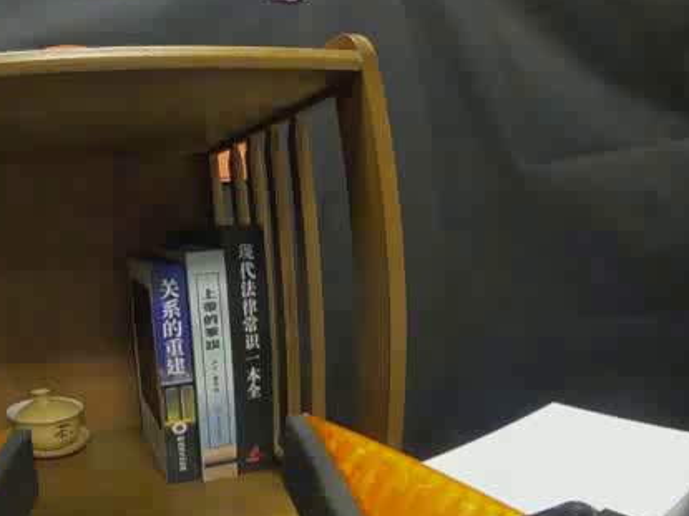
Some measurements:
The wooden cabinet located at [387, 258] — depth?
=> The range from the camera to the wooden cabinet located at [387, 258] is 12.7 in.
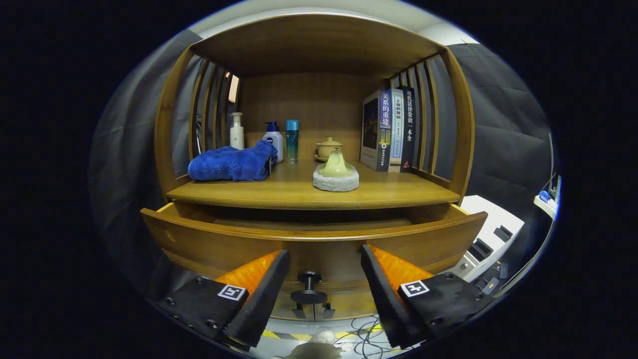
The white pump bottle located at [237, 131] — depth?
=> The range from the camera to the white pump bottle located at [237, 131] is 16.3 in.
